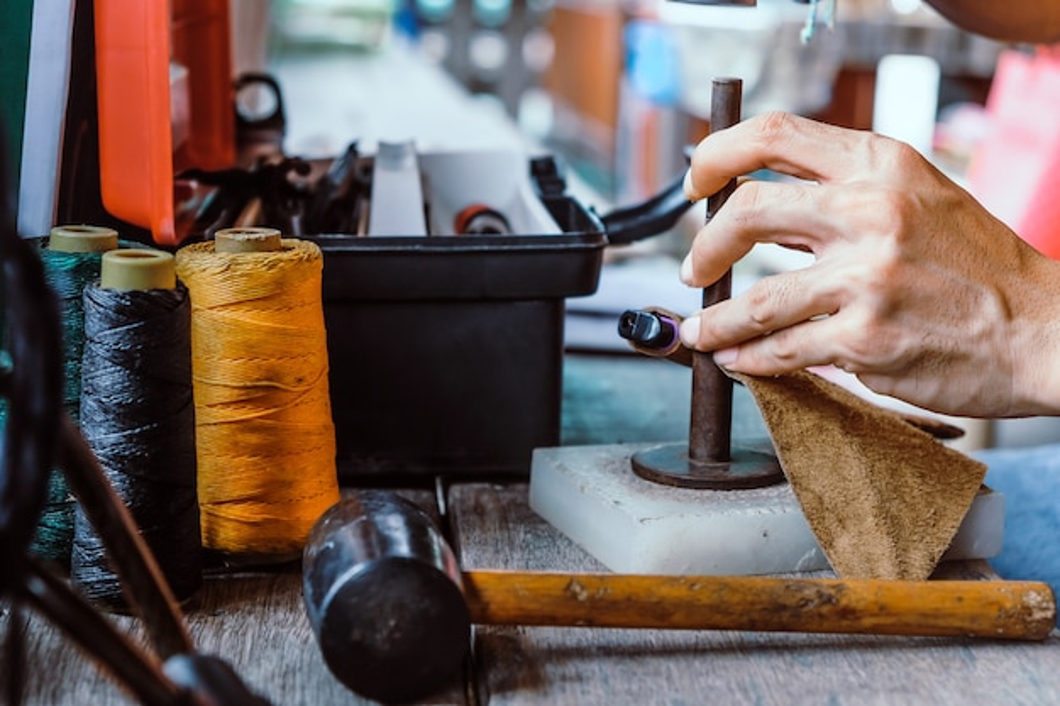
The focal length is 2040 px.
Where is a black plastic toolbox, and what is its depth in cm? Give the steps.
Position in the image: (454, 337)
Edges: (342, 476), (573, 198)
Size in the image = √((573 − 342)² + (476 − 198)²) = 361 px
Real size ≈ 15.7 cm
Distance = focal length × real size ÷ size in the image = 2040 × 15.7 ÷ 361 = 88.7 cm
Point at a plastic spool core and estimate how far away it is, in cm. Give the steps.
Position in the image: (138, 270)
Edges: (100, 270), (175, 271)
Size in the image = √((175 − 100)² + (271 − 270)²) = 75 px
Real size ≈ 2.6 cm
Distance = focal length × real size ÷ size in the image = 2040 × 2.6 ÷ 75 = 70.7 cm
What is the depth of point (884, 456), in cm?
79.7
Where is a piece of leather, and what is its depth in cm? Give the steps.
Position in the image: (866, 476)
Edges: (734, 375), (944, 551)
Size in the image = √((944 − 734)² + (551 − 375)²) = 274 px
Real size ≈ 10.6 cm
Distance = focal length × real size ÷ size in the image = 2040 × 10.6 ÷ 274 = 78.9 cm
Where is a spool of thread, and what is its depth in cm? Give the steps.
Position in the image: (139, 419)
Edges: (126, 605), (136, 249)
Size in the image = √((136 − 126)² + (605 − 249)²) = 356 px
Real size ≈ 12.7 cm
Distance = focal length × real size ÷ size in the image = 2040 × 12.7 ÷ 356 = 72.8 cm
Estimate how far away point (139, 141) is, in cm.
86.7
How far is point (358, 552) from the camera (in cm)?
68.4
